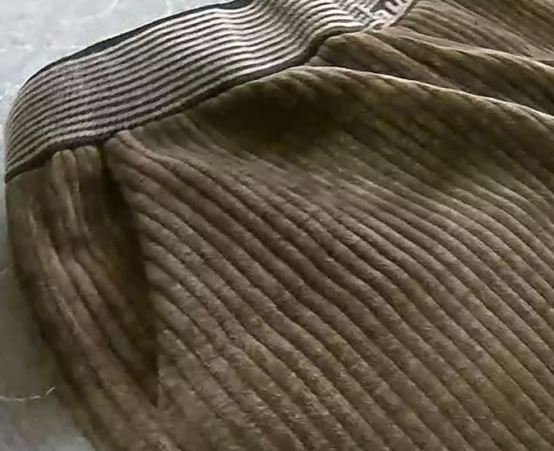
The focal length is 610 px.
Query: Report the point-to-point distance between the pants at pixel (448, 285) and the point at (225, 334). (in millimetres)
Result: roughly 59 millimeters
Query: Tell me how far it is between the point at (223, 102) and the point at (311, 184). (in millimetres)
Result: Approximately 40 millimeters.
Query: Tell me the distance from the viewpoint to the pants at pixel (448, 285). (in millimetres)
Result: 156 millimeters, roughly.
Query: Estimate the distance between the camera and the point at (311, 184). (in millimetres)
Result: It's 177 millimeters away.
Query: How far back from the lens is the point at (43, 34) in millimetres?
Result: The point at (43, 34) sits about 283 millimeters away.
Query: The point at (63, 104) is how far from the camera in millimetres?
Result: About 186 millimeters from the camera.
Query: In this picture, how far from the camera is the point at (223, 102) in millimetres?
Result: I'd say 190 millimeters.
